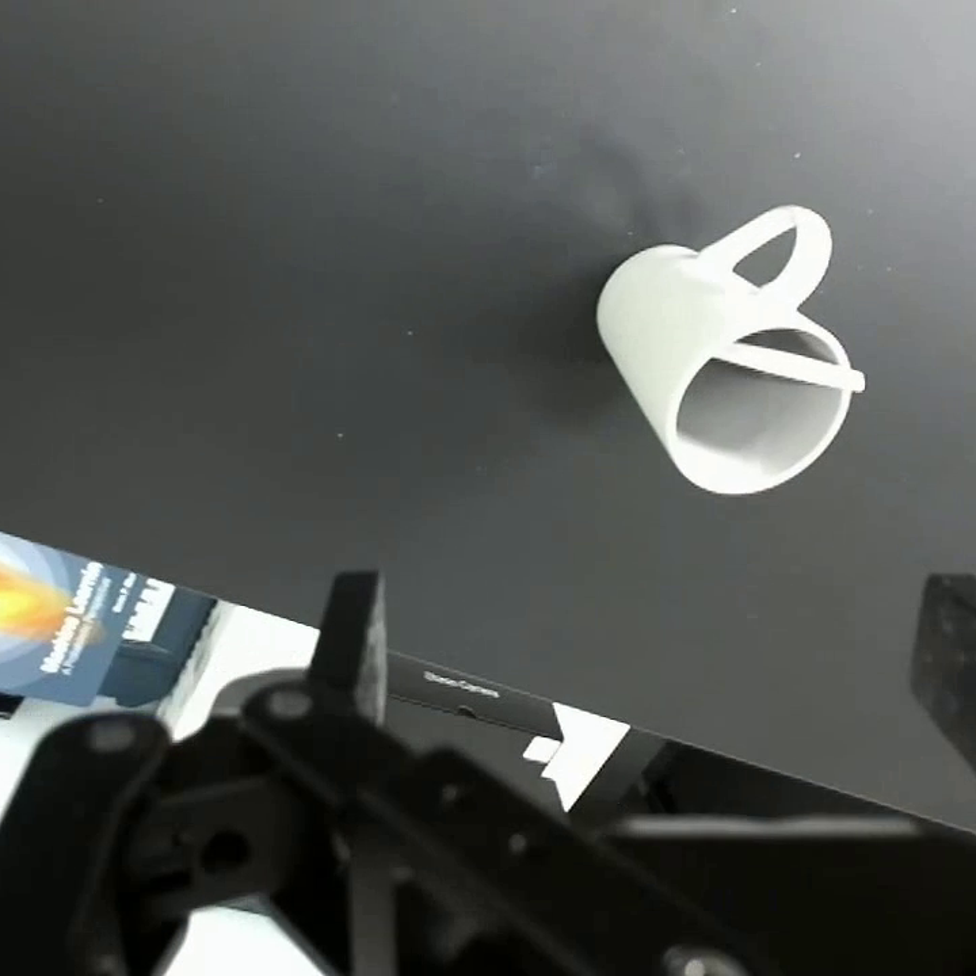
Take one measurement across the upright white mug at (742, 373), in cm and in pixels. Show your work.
True span ~ 12.4 cm
Opposite edges: (703, 249), (778, 484)
Span in pixels = sqrt((778 - 703)**2 + (484 - 249)**2) = 247 px
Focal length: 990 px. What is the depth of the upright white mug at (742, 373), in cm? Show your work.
Distance = focal length * true span / span in pixels = 990 * 12.4 / 247 = 49.7 cm
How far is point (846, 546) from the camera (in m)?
0.67
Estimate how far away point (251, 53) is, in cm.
43.8
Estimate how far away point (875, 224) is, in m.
0.54
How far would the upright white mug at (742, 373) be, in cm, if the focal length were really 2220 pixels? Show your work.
Distance = focal length * true span / span in pixels = 2220 * 12.4 / 247 = 111.4 cm
